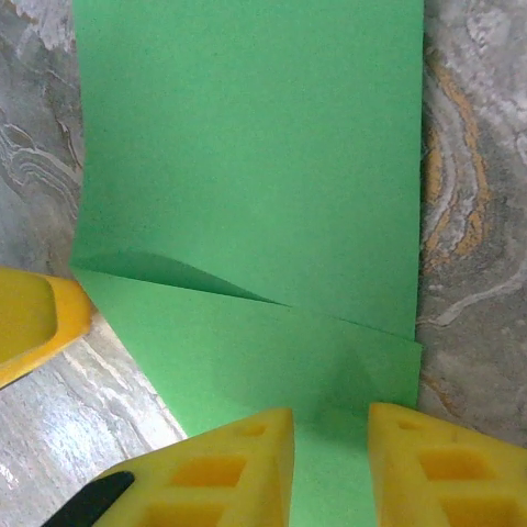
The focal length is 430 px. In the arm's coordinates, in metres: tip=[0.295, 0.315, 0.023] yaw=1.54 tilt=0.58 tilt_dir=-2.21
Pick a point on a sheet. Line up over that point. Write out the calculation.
Sheet: at (251, 165)
Spot straight below the gripper: (343, 417)
Error right in the image ≈ -0.021 m
Error up in the image ≈ 0.057 m
Image right, in the arm's axes = (cos(yaw), sin(yaw)) = (cos(1.54), sin(1.54)) = (0.031, 1.000)
Image up, in the arm's axes = (-sin(yaw), cos(yaw)) = (-1.000, 0.031)
Move = error right × image right + error up × image up = -0.021 × (0.031, 1.000) + 0.057 × (-1.000, 0.031) = (-0.058, -0.019) m
New position = tip + move = (0.295, 0.315) + (-0.058, -0.019) = (0.237, 0.296) m
Distance to move = √((-0.058)² + (-0.019)²) = 0.061 m
Already lined up (within 0.02 m)? 0.061 ≥ 0.02, so no
